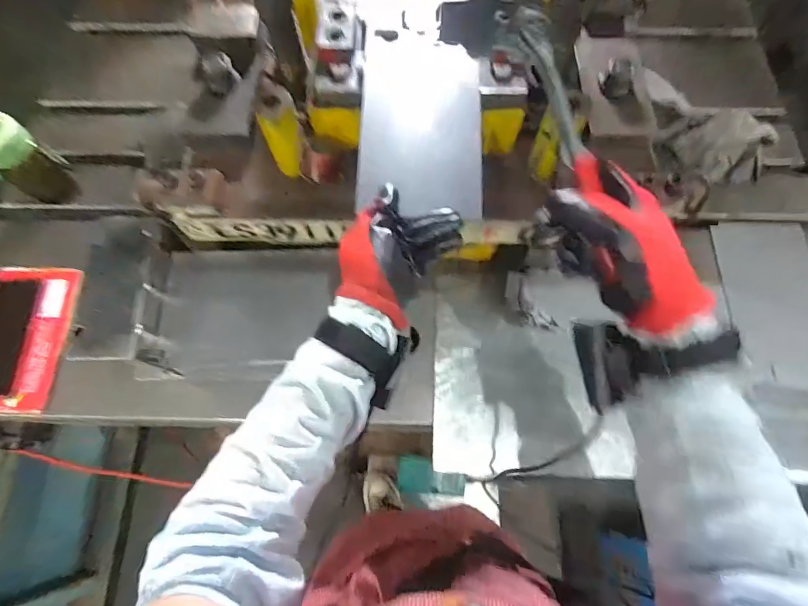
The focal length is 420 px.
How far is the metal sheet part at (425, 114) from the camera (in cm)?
42.4
